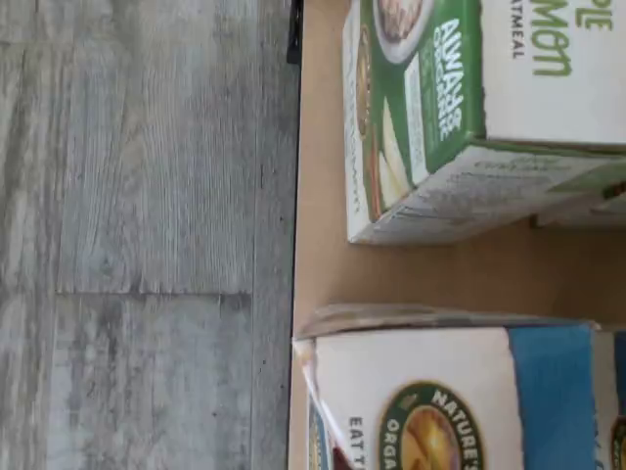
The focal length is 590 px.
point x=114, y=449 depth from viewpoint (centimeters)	39
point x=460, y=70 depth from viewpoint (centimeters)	14
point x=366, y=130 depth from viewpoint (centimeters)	26
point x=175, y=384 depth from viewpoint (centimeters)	40
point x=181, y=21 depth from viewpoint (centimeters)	43
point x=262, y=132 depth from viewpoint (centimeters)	43
